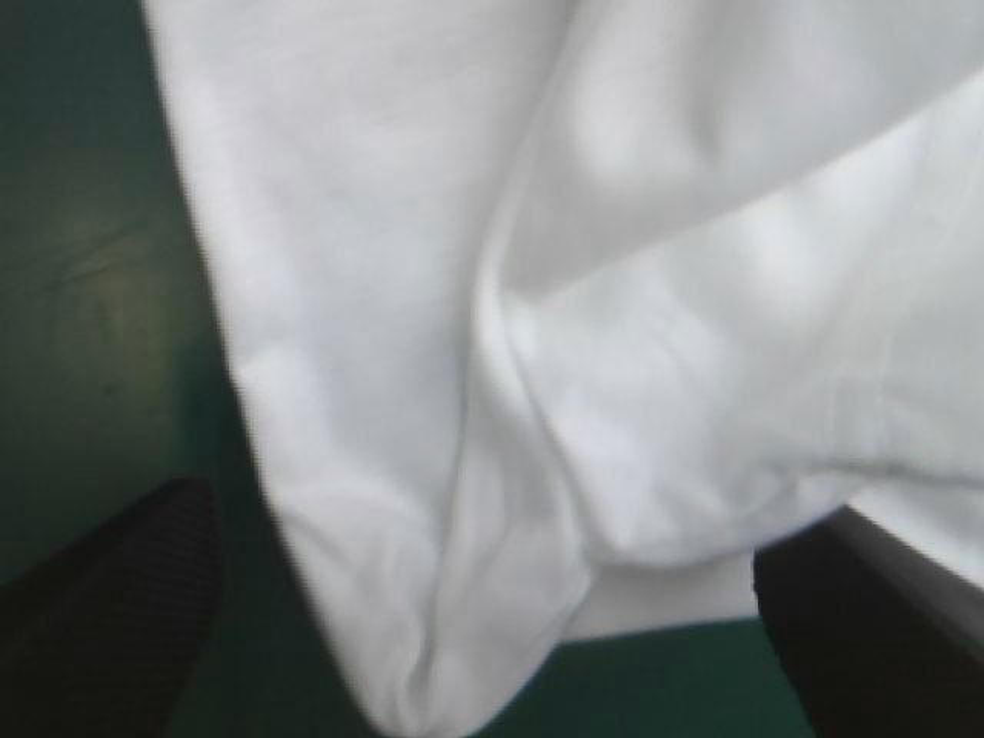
> Lateral offset direction of the T-shirt at x=615, y=306 relative to the TCP: left or right?
right
> What's the approach distance from the fingertips to the T-shirt at x=615, y=306 in metres? Leave out the unit.
0.008
